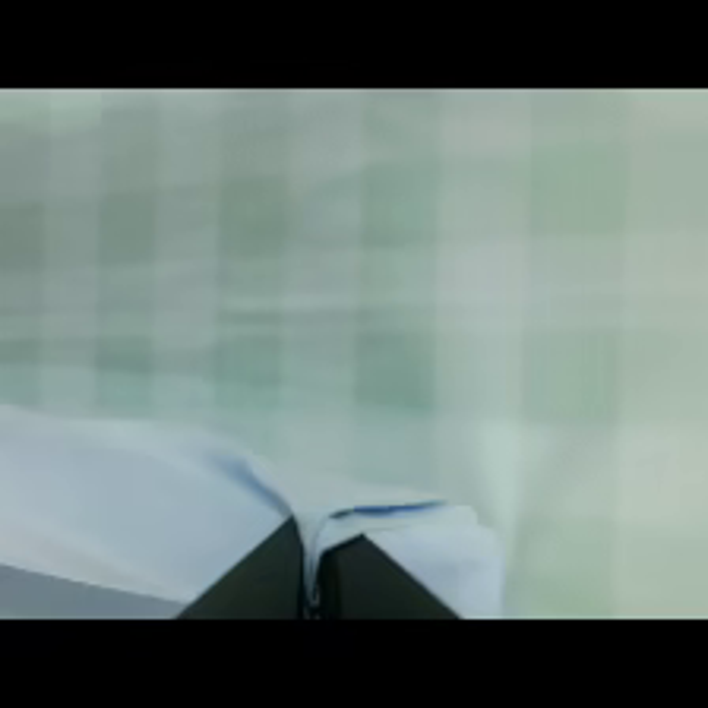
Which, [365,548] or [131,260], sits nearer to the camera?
[365,548]

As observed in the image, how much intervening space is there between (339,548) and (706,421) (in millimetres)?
213

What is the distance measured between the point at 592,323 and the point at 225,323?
185mm

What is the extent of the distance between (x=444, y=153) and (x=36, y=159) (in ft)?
0.810

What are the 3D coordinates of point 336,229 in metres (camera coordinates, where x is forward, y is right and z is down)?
(0.368, 0.015, -0.084)

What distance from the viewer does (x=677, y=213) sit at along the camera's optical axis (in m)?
0.310

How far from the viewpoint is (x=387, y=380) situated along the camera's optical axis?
14.09 inches

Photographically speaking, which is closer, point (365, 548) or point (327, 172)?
point (365, 548)

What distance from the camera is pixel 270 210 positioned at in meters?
0.382

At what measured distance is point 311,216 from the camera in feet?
1.224

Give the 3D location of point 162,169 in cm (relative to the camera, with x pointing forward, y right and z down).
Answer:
(40.5, -8.1, -12.5)

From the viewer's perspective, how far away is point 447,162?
34.7 cm

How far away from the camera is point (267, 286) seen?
0.383 metres

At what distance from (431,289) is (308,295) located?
0.064 m

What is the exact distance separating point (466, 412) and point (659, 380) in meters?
0.083

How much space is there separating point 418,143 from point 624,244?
10.7cm

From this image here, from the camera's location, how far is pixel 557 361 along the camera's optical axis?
328 millimetres

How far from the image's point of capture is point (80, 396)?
0.427 m

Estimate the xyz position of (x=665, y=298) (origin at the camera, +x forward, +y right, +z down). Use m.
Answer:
(0.312, 0.154, -0.041)

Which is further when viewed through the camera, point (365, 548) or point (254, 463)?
point (254, 463)

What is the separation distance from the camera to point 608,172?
1.052 feet
